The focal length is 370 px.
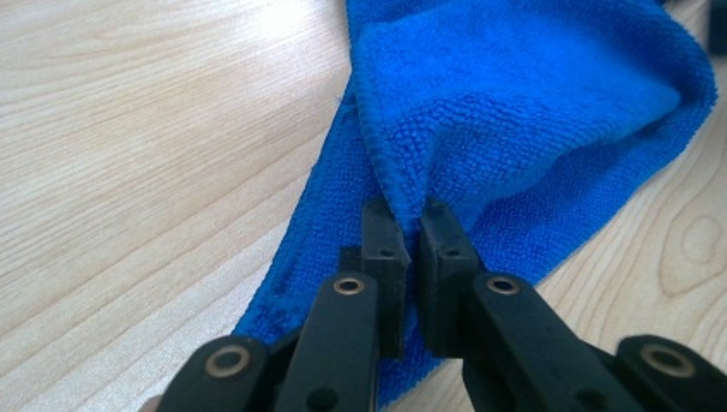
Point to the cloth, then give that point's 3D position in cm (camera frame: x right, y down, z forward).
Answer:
(532, 110), at (4.7, -2.7, 10.3)

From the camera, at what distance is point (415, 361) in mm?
91

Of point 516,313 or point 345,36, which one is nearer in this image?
point 516,313

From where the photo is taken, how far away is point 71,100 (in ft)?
0.476

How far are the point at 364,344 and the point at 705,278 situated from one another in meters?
0.146

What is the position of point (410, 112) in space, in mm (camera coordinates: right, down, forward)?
(12, -25, 98)

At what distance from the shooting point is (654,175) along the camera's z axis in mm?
154

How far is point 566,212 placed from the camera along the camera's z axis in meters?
0.124

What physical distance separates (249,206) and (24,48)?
12.4 centimetres

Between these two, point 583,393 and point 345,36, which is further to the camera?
point 345,36

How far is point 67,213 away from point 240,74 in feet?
0.274

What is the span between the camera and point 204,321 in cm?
11.1

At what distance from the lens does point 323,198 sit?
0.371ft

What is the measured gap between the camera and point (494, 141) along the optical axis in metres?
0.100

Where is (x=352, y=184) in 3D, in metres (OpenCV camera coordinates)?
(-0.004, -0.007, 0.113)

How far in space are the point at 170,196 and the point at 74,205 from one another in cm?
3.1

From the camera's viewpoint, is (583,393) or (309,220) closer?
(583,393)

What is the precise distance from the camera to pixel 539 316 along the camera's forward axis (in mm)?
60

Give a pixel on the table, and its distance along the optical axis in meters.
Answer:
[146, 172], 0.133 meters
